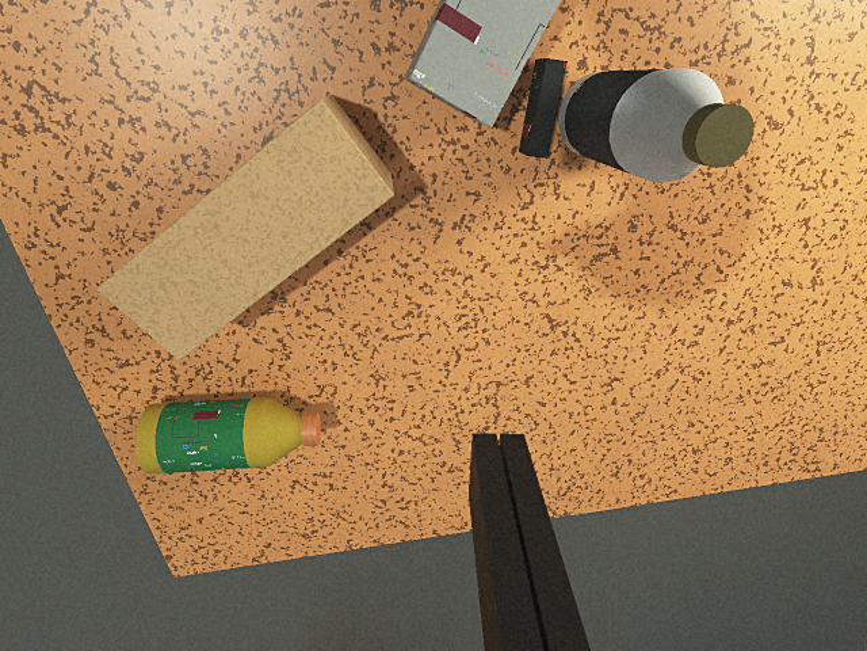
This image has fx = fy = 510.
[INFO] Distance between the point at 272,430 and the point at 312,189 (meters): 0.22
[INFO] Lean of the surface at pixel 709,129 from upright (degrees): 89
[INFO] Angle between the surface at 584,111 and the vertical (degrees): 0
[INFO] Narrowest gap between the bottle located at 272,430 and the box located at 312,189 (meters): 0.08
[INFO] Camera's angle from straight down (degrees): 26
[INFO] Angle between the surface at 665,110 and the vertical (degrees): 29
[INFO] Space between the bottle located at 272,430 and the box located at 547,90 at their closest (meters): 0.28
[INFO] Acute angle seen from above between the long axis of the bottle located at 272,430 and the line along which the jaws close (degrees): 1
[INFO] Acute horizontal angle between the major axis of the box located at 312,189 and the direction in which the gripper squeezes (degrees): 37
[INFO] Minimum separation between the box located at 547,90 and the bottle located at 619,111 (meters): 0.01
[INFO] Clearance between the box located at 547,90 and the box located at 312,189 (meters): 0.10
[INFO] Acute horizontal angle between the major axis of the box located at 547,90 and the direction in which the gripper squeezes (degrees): 84
